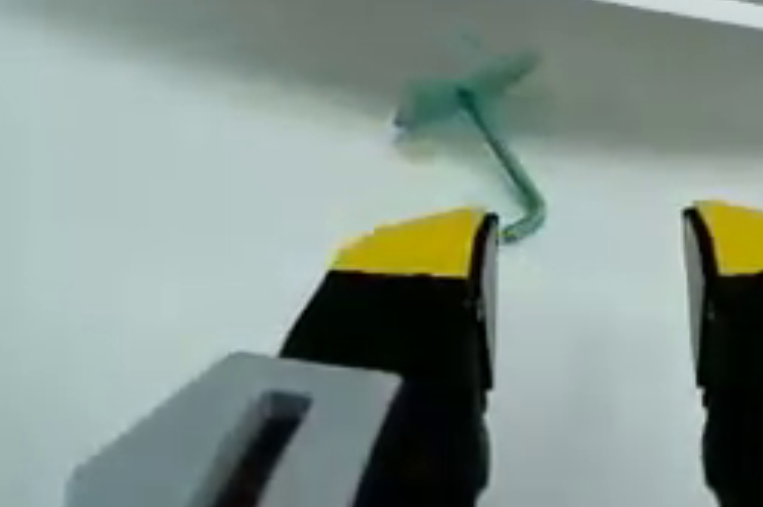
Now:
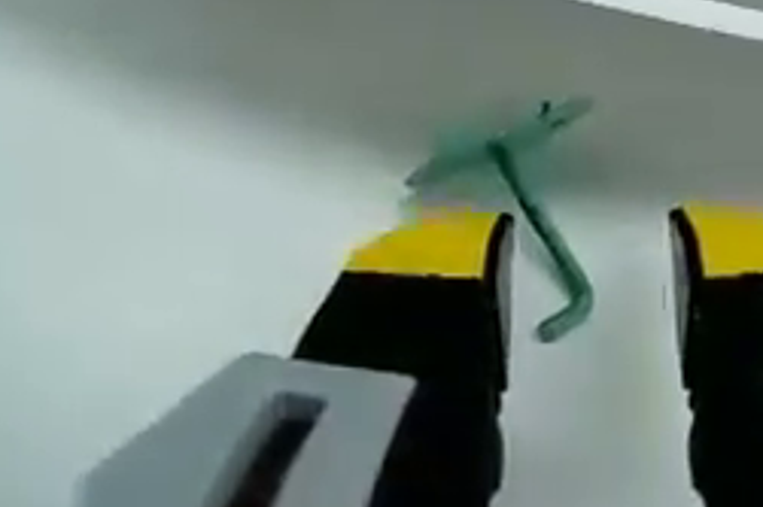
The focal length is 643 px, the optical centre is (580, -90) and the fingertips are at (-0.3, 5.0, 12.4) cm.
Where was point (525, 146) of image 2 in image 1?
[491, 92]
